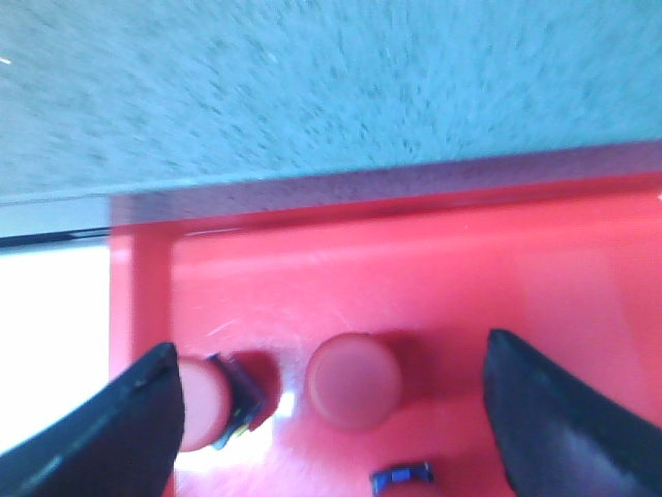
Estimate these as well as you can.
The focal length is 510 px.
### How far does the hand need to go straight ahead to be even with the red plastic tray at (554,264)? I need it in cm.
15.9cm

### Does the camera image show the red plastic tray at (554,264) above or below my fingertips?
above

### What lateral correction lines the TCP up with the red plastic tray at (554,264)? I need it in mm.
right: 119mm

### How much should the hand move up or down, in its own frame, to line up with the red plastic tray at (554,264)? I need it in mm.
down: 41mm

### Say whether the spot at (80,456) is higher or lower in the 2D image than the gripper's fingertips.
lower

